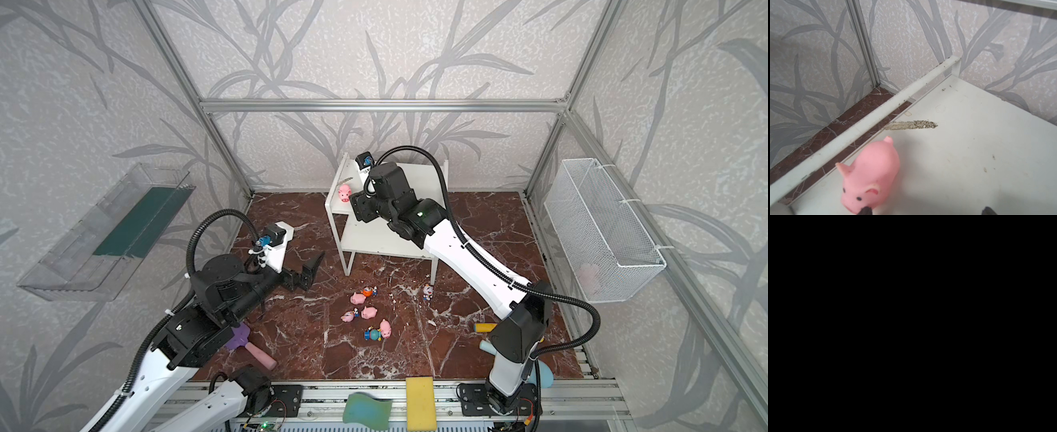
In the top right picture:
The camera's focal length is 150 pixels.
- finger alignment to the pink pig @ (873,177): 3.0 centimetres to the left; 1.9 centimetres up.
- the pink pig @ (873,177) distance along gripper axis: 0.9 centimetres.
